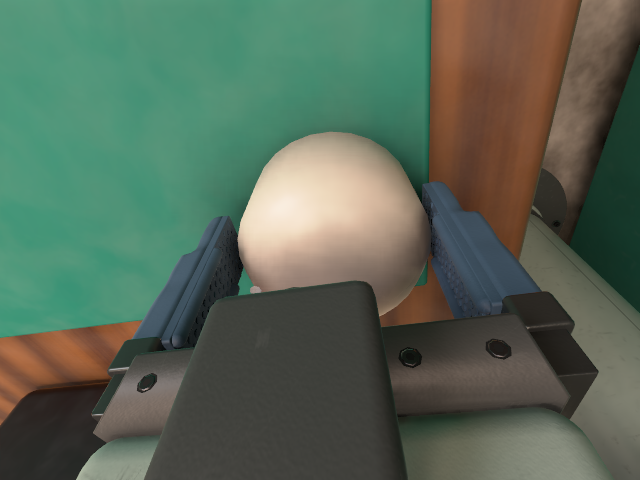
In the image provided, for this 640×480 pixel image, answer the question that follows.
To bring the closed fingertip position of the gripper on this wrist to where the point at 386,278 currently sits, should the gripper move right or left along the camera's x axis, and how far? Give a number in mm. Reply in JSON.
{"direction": "right", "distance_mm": 24}

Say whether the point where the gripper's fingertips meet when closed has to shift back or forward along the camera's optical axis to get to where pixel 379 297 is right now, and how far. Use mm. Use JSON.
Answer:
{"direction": "back", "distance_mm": 21}

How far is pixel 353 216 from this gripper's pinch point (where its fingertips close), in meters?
0.043

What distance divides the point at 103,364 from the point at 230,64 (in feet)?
0.987

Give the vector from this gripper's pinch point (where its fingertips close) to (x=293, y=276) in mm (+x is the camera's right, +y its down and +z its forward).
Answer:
(-15, 24, -28)

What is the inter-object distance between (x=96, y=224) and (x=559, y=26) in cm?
25.7

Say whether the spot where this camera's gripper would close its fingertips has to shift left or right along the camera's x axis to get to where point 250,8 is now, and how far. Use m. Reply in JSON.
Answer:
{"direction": "left", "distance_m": 0.031}

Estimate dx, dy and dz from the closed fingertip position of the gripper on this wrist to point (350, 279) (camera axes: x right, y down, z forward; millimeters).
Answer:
(9, 25, -28)

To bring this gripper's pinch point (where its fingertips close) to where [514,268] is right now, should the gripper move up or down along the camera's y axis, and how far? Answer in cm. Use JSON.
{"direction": "down", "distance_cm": 1.7}

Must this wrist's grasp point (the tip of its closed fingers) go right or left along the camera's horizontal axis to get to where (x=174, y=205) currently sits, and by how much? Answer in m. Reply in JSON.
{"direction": "left", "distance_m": 0.087}

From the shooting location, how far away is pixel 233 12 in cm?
12.3

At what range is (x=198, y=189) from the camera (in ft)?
0.556

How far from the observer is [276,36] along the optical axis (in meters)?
0.128

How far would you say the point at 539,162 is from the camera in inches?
6.74

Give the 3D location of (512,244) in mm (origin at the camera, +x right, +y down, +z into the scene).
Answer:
(127, 3, 203)

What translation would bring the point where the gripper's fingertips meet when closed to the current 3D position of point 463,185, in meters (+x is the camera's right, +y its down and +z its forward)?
(0.079, -0.023, 0.020)

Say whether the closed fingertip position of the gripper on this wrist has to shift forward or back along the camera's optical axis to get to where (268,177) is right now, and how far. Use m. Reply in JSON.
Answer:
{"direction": "back", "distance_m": 0.026}

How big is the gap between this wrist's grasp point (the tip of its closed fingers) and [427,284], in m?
0.108

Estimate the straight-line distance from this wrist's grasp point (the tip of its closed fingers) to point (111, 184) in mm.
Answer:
120

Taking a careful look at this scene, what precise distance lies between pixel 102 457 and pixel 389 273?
10.3cm
